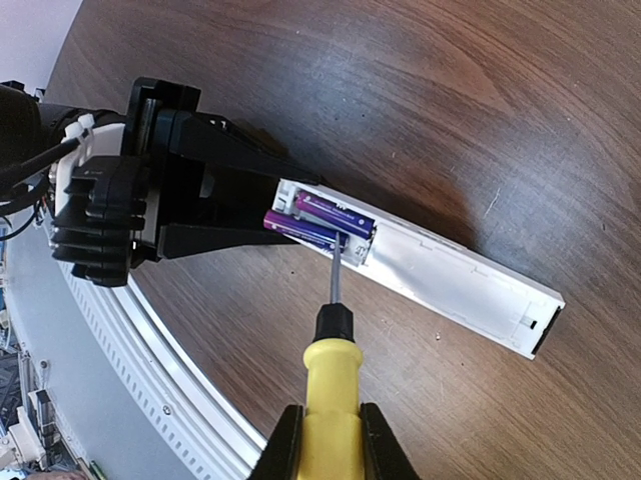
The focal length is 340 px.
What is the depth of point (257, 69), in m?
0.21
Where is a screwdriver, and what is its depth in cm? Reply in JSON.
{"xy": [333, 442], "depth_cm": 7.2}
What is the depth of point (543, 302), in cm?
12.0
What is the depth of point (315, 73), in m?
0.19
